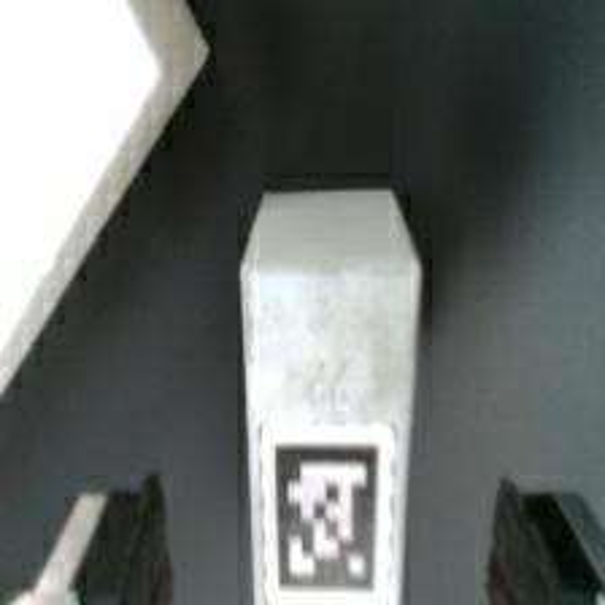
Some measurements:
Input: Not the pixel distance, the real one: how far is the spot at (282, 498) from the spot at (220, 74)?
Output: 5.4 cm
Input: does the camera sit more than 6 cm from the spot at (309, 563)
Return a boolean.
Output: True
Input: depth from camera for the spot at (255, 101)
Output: 9.6 cm
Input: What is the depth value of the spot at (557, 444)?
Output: 11.3 cm
